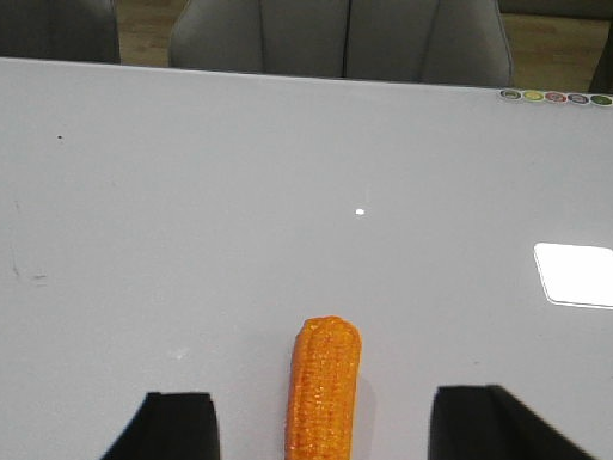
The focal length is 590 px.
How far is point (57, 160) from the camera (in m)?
0.60
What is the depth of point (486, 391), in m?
0.11
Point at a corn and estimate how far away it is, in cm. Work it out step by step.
Pixel: (329, 343)
Edge pixels: (286, 416), (352, 422)
Size in pixels = sqrt((352 - 286)^2 + (422 - 416)^2) = 66 px
Actual size: about 3.9 cm
Depth = focal length * actual size / size in pixels = 590 * 3.9 / 66 = 34.9 cm
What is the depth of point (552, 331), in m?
0.46
